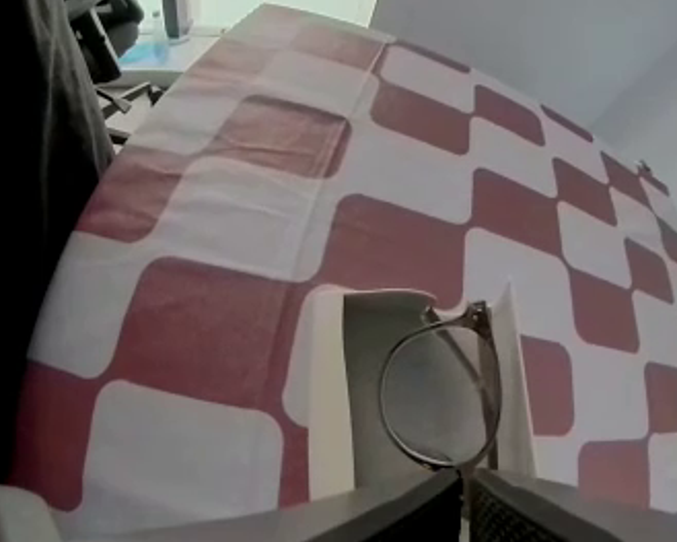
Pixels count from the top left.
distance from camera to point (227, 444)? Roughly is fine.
14 cm from the camera.
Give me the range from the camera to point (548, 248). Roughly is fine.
Maybe 20 cm.
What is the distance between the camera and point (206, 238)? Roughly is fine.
18 cm, roughly.
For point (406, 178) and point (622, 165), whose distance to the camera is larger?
I think point (622, 165).
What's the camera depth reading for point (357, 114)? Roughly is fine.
The camera is 24 cm from point (357, 114).
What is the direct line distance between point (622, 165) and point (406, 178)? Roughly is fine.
Estimated: 33 cm.
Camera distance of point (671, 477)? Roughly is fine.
That's 12 cm.
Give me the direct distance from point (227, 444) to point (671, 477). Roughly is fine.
Roughly 33 cm.
